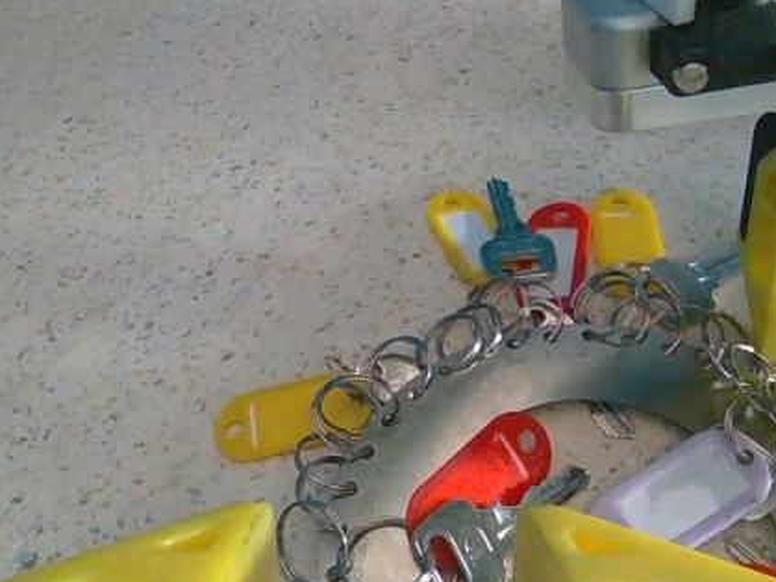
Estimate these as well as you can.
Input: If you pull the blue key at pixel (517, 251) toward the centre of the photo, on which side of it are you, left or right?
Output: Left.
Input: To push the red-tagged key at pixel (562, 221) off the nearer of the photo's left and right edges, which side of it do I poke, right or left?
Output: Left.
